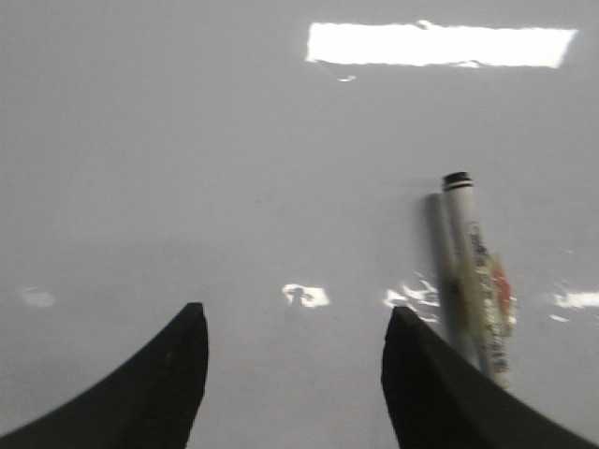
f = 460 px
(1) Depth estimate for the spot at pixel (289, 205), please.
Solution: 10.1 inches
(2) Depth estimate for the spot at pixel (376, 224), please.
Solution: 10.2 inches
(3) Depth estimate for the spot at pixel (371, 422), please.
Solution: 9.7 inches
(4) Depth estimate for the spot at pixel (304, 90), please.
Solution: 10.5 inches
